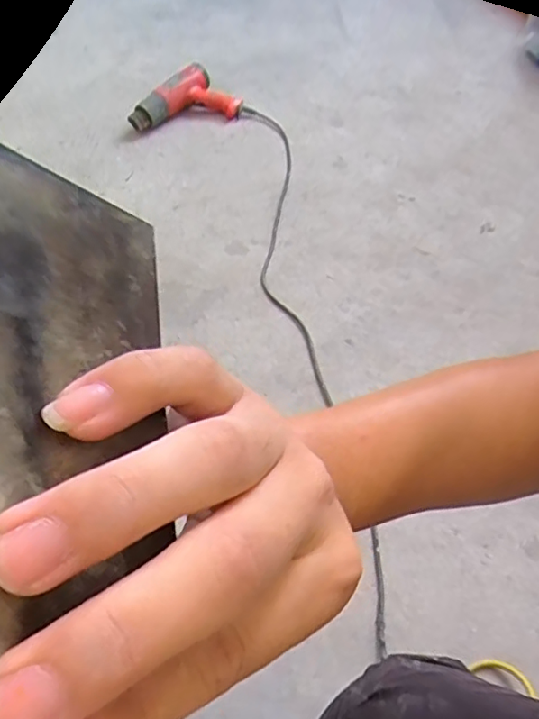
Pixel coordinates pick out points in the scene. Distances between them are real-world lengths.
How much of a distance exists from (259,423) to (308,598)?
4.8cm

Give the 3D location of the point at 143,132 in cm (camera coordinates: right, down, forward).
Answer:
(-30.0, -54.2, 137.3)

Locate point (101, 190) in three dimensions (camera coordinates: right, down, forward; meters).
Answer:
(-0.373, -0.375, 1.274)

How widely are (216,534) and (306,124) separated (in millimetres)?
1421

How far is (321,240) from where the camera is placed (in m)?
1.15

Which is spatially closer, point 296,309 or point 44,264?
point 44,264

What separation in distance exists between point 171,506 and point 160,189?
1210 mm

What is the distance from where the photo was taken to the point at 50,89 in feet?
4.89

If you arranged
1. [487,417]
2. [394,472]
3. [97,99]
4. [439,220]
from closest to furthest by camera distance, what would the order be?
1. [394,472]
2. [487,417]
3. [439,220]
4. [97,99]

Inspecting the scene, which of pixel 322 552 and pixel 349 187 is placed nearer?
pixel 322 552

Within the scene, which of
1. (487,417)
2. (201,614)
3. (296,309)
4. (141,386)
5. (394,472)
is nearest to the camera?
(201,614)

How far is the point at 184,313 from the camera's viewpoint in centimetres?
102.4

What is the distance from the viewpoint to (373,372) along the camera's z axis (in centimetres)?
93.8

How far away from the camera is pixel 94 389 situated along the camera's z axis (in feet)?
0.44

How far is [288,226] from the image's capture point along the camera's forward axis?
45.37 inches

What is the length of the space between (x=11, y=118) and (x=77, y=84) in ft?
0.69

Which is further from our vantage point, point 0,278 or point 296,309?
point 296,309

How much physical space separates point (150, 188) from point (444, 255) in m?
0.63

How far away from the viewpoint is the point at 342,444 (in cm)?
24.9

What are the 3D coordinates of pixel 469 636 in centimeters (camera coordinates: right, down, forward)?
(24.5, 34.0, 70.5)

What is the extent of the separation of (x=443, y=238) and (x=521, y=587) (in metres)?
0.66

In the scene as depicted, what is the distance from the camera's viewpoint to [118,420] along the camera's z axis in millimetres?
135

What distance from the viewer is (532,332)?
1.02 m
